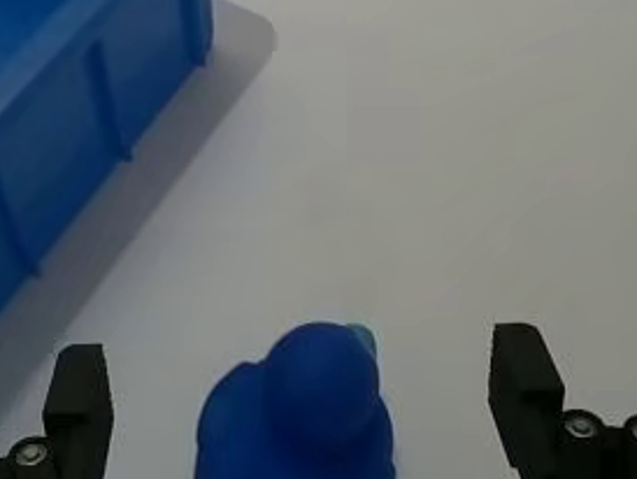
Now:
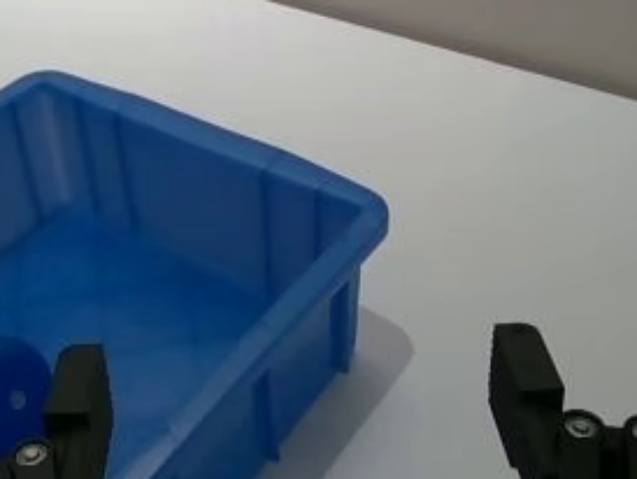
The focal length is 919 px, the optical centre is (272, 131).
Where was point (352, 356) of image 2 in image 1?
[209, 48]
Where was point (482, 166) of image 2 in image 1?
out of view
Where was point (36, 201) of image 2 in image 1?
out of view
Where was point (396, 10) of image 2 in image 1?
out of view
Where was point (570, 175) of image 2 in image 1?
out of view
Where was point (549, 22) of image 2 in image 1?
out of view
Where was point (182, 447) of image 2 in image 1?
out of view
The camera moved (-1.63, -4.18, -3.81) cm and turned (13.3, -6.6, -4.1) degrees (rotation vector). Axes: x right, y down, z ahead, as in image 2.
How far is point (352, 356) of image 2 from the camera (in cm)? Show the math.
In image 1: (209, 48)
Lens distortion: small
Without the rotation = (209, 48) rotated by (-13.3, 6.6, 4.1) degrees = (314, 262)
Parallax in y = 262 - 356 = -94 px
Pixels from centre = 262 - 131 = 131 px
Depth = (focal length × move down - pixels from centre × move ahead) / parallax = (919 × (-4.18) - 131 × (-3.81)) / (-94) = (-3841.42 - (-499.11)) / (-94) = -3342.31 / (-94) = 35.6 cm
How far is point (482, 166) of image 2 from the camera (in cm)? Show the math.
In image 1: out of view, so can't triangulate
Estimated depth ≈ 45.6 cm
